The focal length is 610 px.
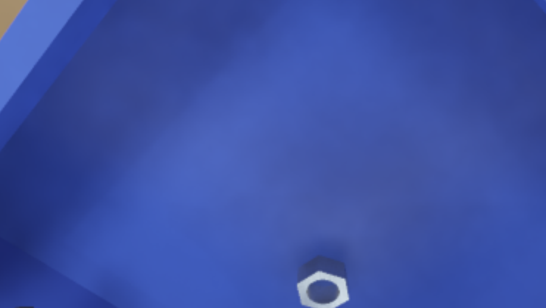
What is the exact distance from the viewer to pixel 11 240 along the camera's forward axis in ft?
0.417

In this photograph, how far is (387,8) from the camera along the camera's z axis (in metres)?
0.096

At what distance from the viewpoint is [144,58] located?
10.4cm

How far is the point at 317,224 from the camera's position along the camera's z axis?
0.119 meters

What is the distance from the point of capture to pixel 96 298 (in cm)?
13.3

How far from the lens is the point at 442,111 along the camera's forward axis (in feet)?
0.343

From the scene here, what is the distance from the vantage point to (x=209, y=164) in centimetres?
11.4

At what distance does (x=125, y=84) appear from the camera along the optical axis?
0.350 feet

